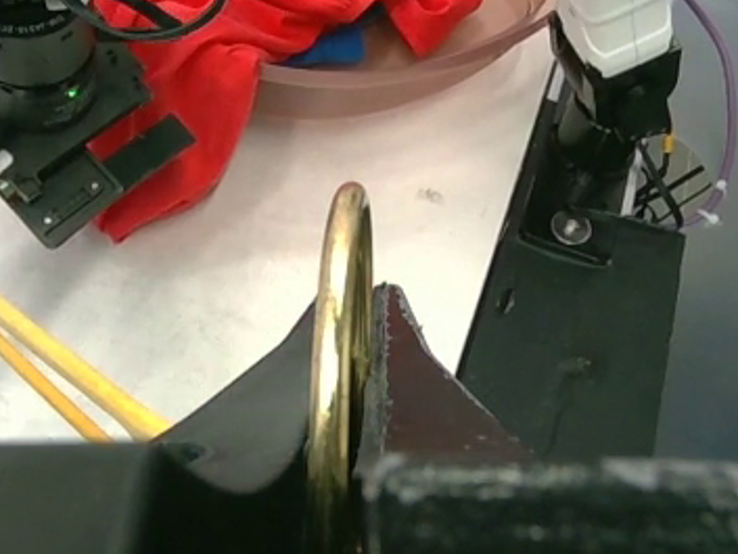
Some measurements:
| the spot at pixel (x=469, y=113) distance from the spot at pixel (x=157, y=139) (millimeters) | 285 |
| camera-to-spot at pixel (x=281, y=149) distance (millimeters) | 620 |
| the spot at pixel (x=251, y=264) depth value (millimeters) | 570 |
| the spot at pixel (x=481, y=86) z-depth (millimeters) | 673 |
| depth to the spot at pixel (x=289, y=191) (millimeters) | 602 |
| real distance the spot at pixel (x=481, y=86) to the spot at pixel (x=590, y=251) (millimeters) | 174 |
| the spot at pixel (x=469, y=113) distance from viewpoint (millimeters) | 656 |
